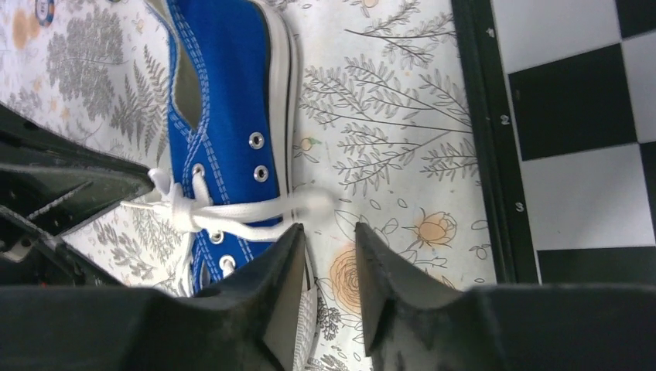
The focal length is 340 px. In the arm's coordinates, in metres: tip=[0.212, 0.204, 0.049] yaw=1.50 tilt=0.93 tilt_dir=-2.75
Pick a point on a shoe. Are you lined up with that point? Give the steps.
Shoe: at (226, 202)
Spot straight below the gripper: (371, 216)
Gap right in the image ≈ -0.055 m
Gap up in the image ≈ 0.010 m
Image right, in the arm's axes = (cos(yaw), sin(yaw)) = (cos(1.50), sin(1.50)) = (0.071, 0.997)
Image up, in the arm's axes = (-sin(yaw), cos(yaw)) = (-0.997, 0.071)
Move = gap right × image right + gap up × image up = -0.055 × (0.071, 0.997) + 0.010 × (-0.997, 0.071) = (-0.014, -0.054) m
Target = tip + move = (0.212, 0.204) + (-0.014, -0.054) = (0.198, 0.150) m
Distance to move = √((-0.014)² + (-0.054)²) = 0.056 m
Lined up (within 0.02 m)? 0.056 ≥ 0.02, so no
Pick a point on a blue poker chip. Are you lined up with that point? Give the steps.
Blue poker chip: at (46, 15)
Spot straight below the gripper: (371, 216)
Gap right in the image ≈ -0.384 m
Gap up in the image ≈ 0.194 m
Image right, in the arm's axes = (cos(yaw), sin(yaw)) = (cos(1.50), sin(1.50)) = (0.071, 0.997)
Image up, in the arm's axes = (-sin(yaw), cos(yaw)) = (-0.997, 0.071)
Move = gap right × image right + gap up × image up = -0.384 × (0.071, 0.997) + 0.194 × (-0.997, 0.071) = (-0.221, -0.369) m
Target = tip + move = (0.212, 0.204) + (-0.221, -0.369) = (-0.009, -0.165) m
Distance to move = √((-0.221)² + (-0.369)²) = 0.430 m
Lined up (within 0.02 m)? 0.430 ≥ 0.02, so no
